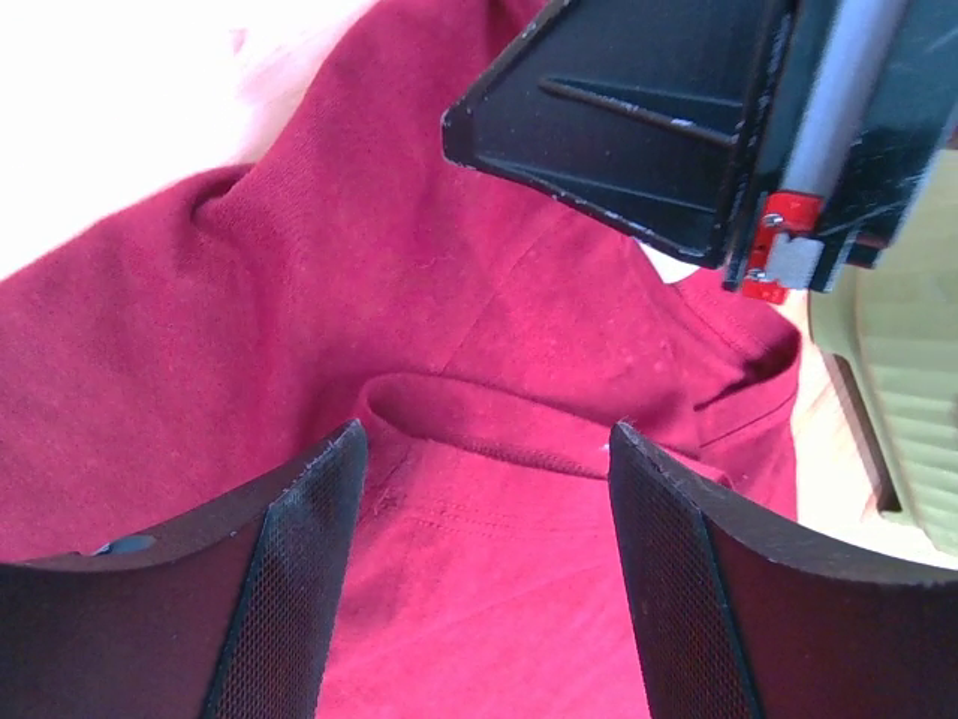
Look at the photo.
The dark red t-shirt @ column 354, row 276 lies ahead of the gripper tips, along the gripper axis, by 0.048 m.
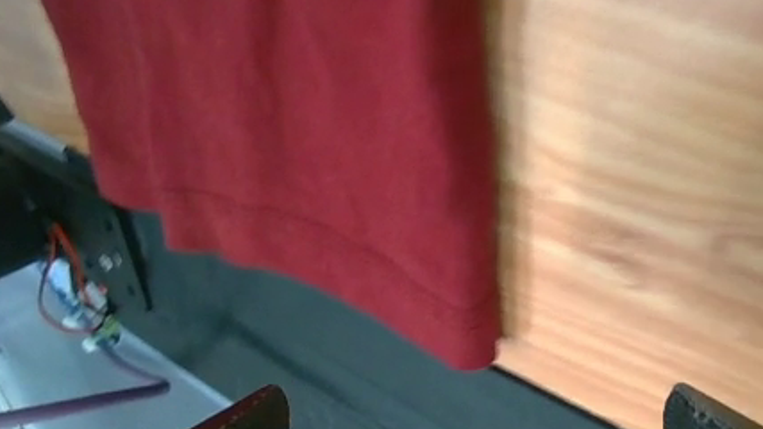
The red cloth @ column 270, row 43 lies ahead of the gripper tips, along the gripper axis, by 0.116 m.
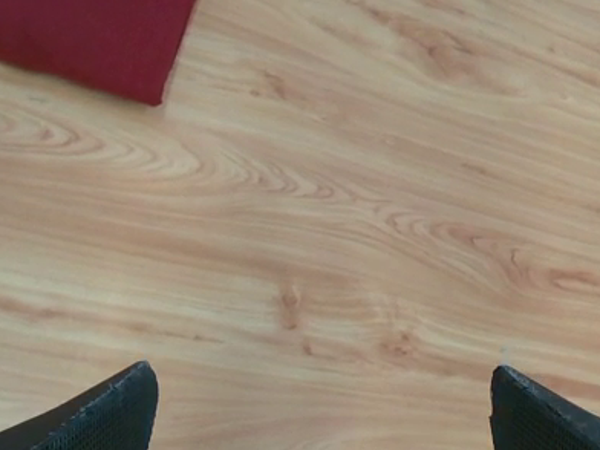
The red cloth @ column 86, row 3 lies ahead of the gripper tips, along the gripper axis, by 0.343 m.
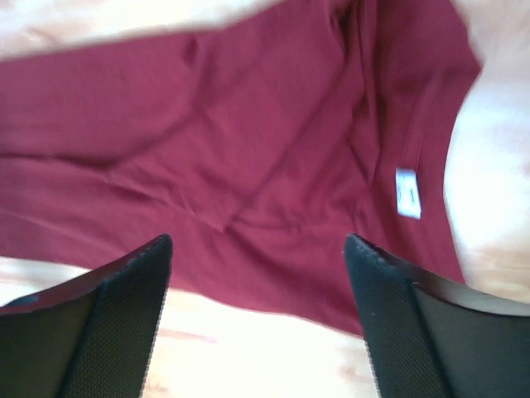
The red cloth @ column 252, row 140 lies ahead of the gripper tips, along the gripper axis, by 0.099 m.
